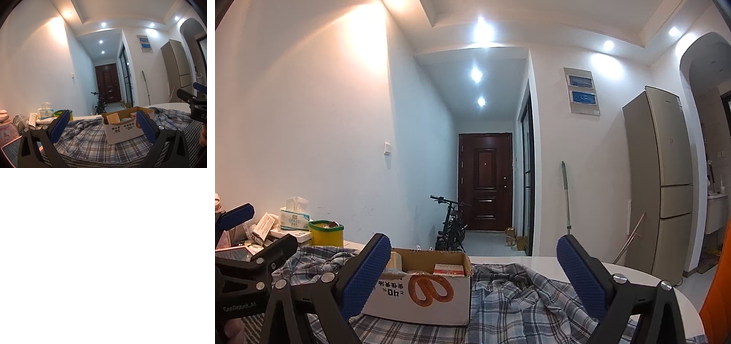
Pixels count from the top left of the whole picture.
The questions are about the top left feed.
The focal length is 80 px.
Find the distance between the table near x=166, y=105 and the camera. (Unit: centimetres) 49.8 cm.
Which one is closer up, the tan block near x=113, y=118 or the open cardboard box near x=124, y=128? The open cardboard box.
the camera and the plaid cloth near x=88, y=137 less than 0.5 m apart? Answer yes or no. Yes.
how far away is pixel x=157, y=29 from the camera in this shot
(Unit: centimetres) 153.3 cm.
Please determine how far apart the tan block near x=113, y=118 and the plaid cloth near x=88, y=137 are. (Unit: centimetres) 14.9 cm.
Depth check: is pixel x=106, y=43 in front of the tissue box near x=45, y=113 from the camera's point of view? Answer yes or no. No.
